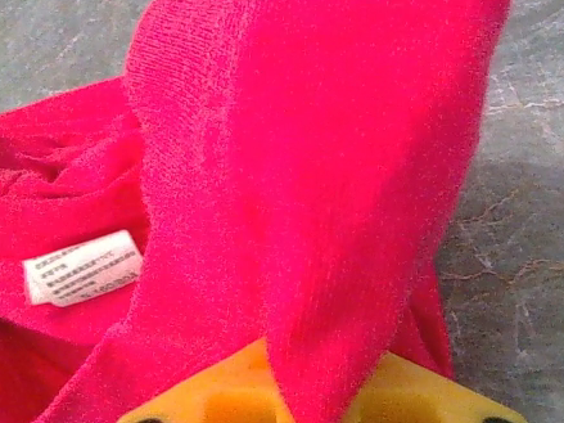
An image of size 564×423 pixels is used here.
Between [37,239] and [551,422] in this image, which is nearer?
[37,239]

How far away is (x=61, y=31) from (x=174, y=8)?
1.032 ft

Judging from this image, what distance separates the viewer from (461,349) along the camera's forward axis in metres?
0.176

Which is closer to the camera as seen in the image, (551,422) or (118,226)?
(118,226)

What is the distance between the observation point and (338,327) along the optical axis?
60 mm

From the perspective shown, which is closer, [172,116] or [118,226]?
[172,116]

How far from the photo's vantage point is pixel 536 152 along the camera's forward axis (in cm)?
16.2

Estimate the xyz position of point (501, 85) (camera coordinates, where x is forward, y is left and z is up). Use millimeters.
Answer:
(169, -77, 44)

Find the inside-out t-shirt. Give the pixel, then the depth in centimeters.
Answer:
(289, 166), 5.7 centimeters

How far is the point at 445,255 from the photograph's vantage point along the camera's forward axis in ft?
0.590

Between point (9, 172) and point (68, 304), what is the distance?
36 mm

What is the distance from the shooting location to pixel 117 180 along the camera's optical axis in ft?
0.413

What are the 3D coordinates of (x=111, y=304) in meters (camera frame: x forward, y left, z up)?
(0.132, 0.043, -0.023)

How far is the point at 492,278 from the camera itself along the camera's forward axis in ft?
0.557

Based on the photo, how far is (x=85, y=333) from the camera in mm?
131

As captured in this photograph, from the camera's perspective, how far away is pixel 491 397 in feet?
0.555
